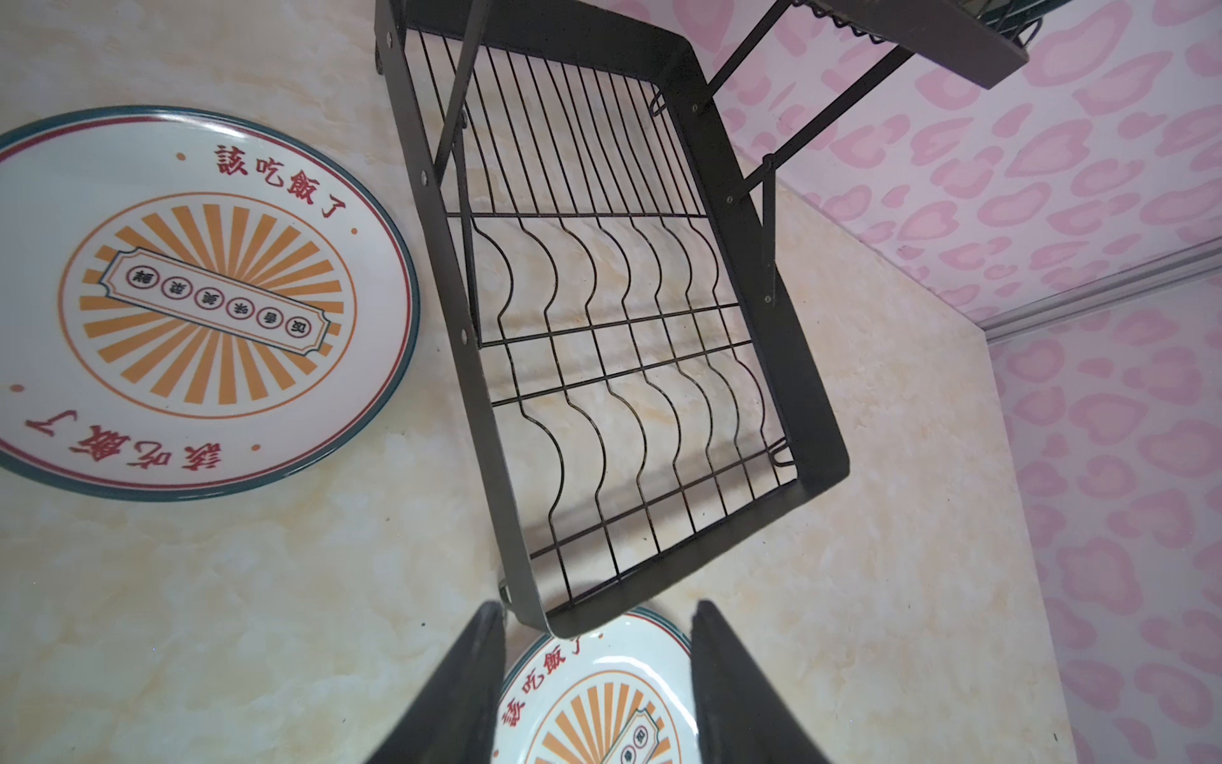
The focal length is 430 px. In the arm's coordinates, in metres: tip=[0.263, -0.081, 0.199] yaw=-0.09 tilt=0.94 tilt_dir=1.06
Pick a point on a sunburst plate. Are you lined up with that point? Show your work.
Sunburst plate: pixel (596, 700)
Spot straight below the gripper: (440, 581)
Error right in the picture ~ 0.104 m
Error up in the picture ~ -0.069 m
Picture right, in the arm's axes = (cos(yaw), sin(yaw)) = (cos(-0.09), sin(-0.09)) = (0.996, -0.090)
Picture up, in the arm's axes = (-sin(yaw), cos(yaw)) = (0.090, 0.996)
Move = error right * picture right + error up * picture up = 0.104 * (0.996, -0.090) + (-0.069) * (0.090, 0.996) = (0.097, -0.078) m
New position = tip + move = (0.263, -0.081) + (0.097, -0.078) = (0.360, -0.159) m
Length of the move = sqrt(0.097**2 + (-0.078)**2) = 0.124 m
Lined up (within 0.02 m)? 0.124 >= 0.02, so no
